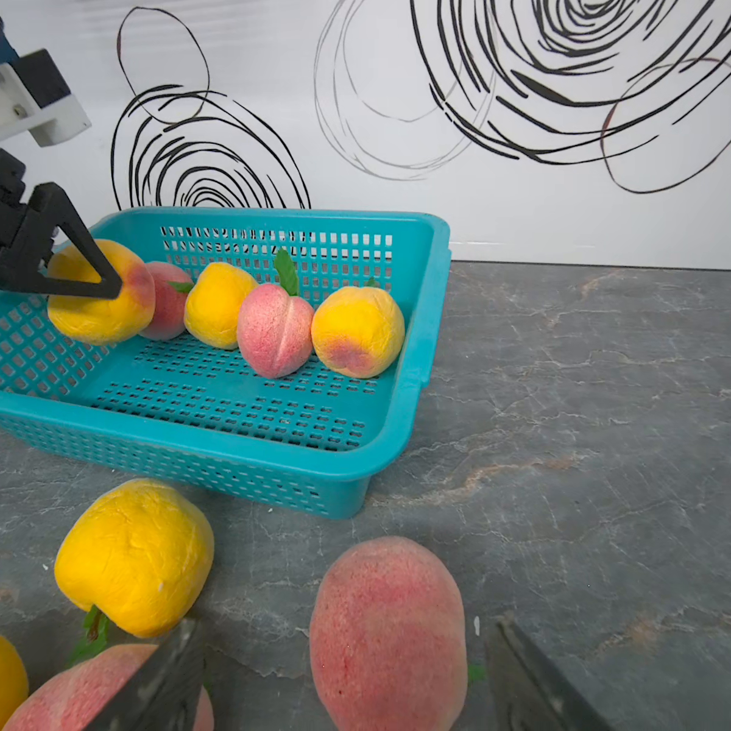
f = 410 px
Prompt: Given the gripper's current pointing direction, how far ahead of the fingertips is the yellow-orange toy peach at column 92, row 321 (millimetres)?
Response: 234

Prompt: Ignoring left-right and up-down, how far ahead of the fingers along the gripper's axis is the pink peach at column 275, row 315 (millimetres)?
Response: 252

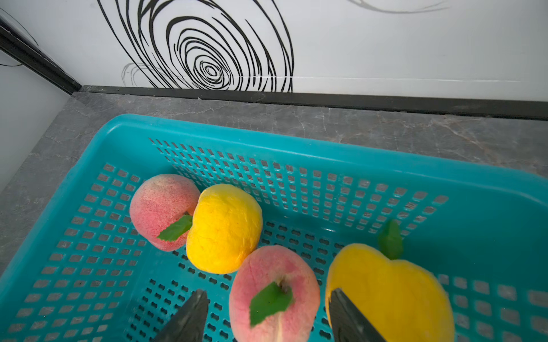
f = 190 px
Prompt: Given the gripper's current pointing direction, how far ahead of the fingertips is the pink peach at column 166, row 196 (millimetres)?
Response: 97

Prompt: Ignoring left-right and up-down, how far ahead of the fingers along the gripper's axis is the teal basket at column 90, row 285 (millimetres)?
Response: 63

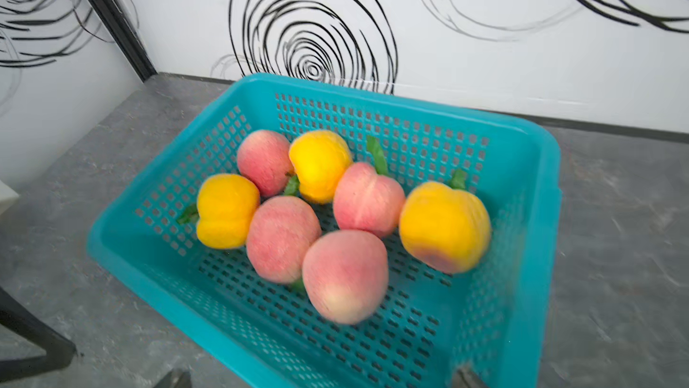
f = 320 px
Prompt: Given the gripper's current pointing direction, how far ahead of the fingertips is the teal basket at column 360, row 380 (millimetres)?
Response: 104

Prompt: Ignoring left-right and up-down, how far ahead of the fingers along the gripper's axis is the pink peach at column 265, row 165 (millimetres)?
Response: 264

